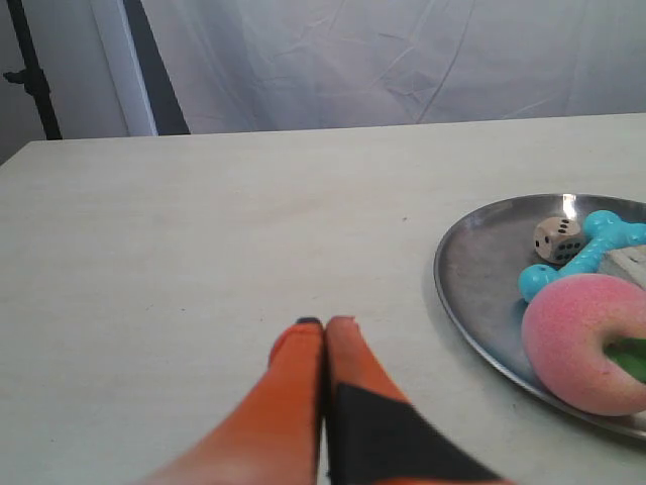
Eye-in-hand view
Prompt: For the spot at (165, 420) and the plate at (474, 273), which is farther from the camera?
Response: It would be the plate at (474, 273).

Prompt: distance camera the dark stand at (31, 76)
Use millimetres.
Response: I'd estimate 728 mm.

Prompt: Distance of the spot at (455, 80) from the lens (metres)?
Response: Its depth is about 0.734 m.

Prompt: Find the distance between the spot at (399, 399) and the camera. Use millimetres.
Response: The camera is 82 mm from the spot at (399, 399).

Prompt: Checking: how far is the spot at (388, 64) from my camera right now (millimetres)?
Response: 724 mm, roughly.

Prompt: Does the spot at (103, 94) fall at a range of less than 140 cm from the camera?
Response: yes

